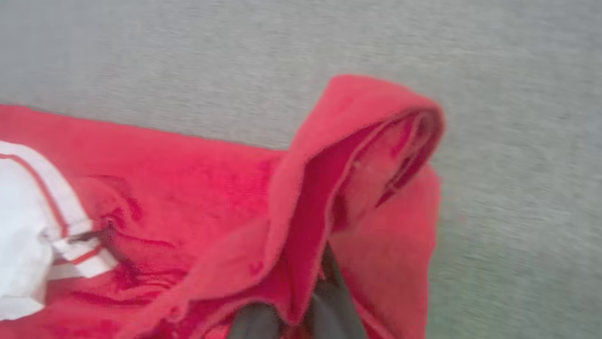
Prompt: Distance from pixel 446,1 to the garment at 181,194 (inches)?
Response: approx. 7.4 inches

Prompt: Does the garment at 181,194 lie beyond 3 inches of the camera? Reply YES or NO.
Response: YES

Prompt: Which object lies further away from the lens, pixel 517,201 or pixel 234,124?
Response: pixel 234,124

